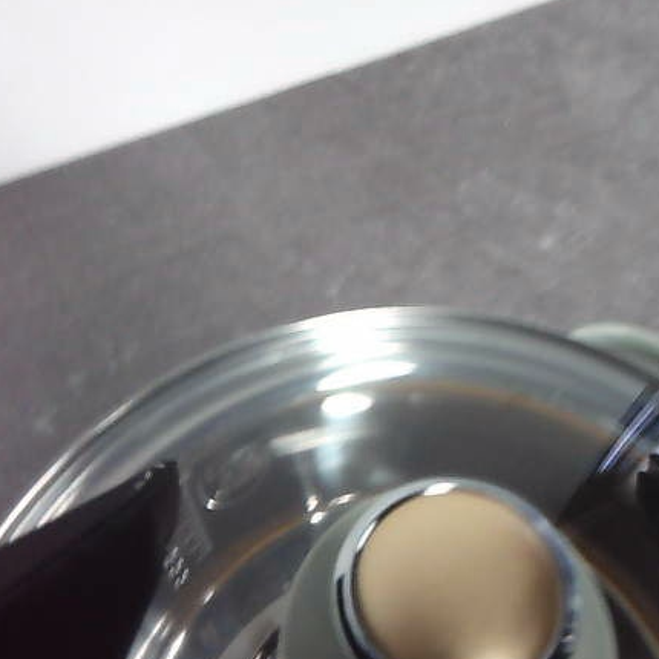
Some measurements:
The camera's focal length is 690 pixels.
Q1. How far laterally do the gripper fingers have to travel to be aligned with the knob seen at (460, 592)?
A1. right by 0.4 inches

